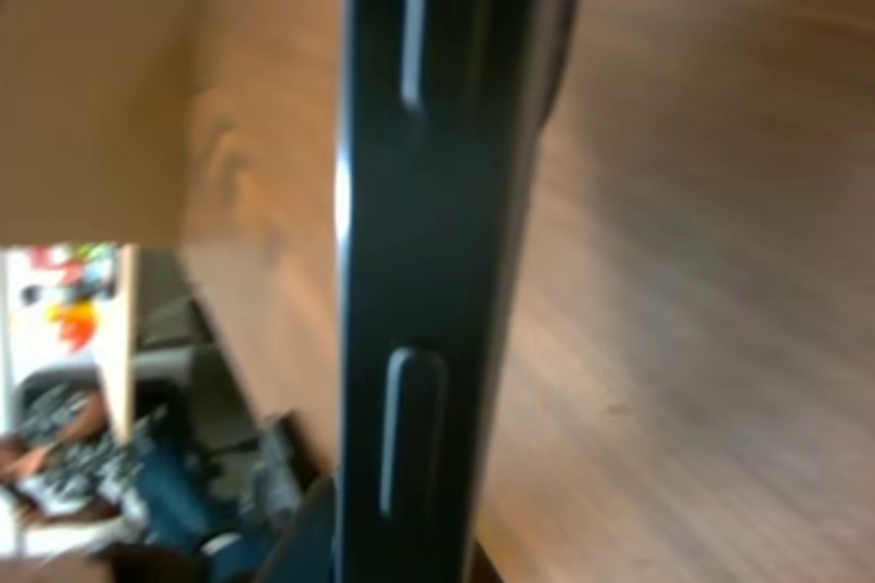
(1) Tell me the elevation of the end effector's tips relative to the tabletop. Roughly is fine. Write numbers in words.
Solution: six inches
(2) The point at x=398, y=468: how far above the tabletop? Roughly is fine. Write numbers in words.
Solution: six inches
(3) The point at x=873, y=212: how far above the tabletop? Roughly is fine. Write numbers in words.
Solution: zero inches
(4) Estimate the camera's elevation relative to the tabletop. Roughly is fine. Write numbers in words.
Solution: seven inches
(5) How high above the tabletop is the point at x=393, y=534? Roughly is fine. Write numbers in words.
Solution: six inches
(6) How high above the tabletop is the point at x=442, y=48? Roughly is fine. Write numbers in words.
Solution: seven inches
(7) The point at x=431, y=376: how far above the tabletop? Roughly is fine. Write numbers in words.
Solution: six inches
